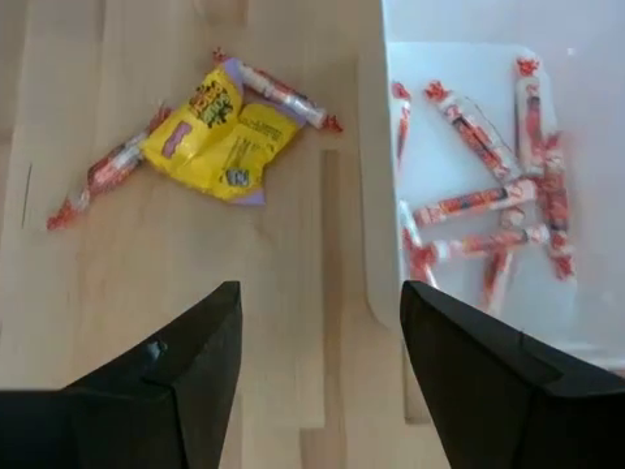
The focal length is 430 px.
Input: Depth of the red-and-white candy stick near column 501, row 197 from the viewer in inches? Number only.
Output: 9
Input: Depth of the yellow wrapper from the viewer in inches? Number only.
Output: 9
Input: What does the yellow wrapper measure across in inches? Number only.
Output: 2
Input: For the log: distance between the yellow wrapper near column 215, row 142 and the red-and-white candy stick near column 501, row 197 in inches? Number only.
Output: 6
